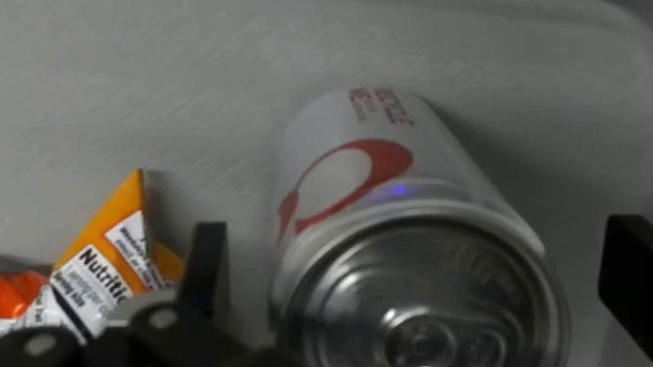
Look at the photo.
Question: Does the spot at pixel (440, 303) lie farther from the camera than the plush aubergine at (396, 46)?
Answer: No plush aubergine in view

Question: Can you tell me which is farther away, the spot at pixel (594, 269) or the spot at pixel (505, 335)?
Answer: spot at pixel (594, 269)

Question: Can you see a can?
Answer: Yep

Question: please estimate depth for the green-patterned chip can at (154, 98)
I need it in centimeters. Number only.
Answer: Not visible

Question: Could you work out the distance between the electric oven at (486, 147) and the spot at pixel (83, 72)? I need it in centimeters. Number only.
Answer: Can't see any electric oven

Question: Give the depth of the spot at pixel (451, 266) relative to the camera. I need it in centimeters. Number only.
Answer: 13

